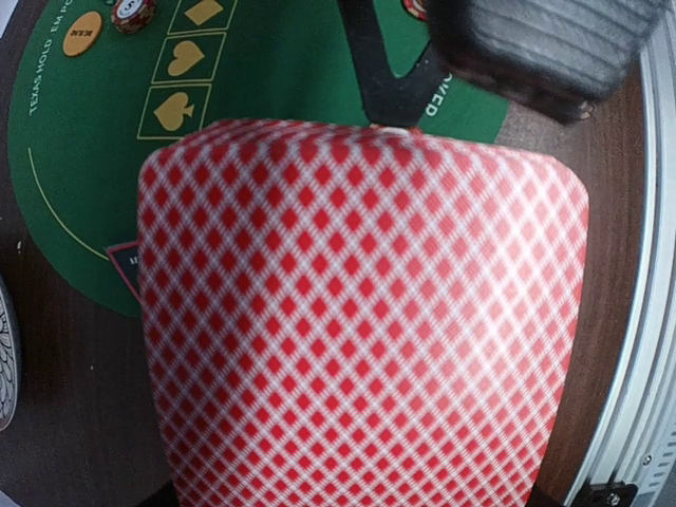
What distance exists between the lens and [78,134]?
0.23 m

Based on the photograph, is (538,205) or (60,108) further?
(60,108)

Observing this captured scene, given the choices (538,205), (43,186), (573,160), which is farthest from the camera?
(43,186)

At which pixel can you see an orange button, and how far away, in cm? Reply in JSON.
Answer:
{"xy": [81, 32], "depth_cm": 22.0}

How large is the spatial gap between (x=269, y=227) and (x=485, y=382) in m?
0.04

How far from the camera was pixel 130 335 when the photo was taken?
23.1 centimetres

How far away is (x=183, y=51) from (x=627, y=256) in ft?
1.21

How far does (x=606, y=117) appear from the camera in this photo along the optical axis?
0.672 feet

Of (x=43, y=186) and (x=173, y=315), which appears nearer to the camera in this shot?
(x=173, y=315)

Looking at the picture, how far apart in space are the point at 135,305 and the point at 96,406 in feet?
0.36

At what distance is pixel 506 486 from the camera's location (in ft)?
0.17

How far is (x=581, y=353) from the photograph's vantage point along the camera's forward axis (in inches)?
8.39

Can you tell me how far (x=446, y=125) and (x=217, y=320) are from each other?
20.8 centimetres

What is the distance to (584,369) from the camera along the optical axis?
213 mm

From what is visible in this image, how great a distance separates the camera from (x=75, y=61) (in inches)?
8.83

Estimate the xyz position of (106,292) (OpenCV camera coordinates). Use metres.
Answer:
(-0.184, 0.021, 0.228)

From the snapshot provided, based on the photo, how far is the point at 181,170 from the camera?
4.2 cm

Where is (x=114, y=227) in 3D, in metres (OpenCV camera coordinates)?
(-0.174, -0.027, 0.226)
